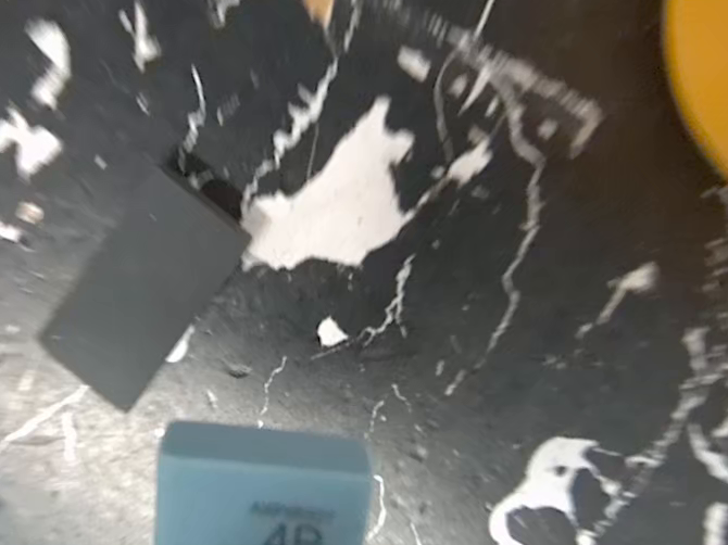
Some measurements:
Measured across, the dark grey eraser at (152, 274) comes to 24 mm.
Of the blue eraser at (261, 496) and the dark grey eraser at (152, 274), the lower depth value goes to the blue eraser.
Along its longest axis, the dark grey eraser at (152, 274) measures 45 mm.
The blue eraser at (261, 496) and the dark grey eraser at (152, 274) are 78 mm apart.
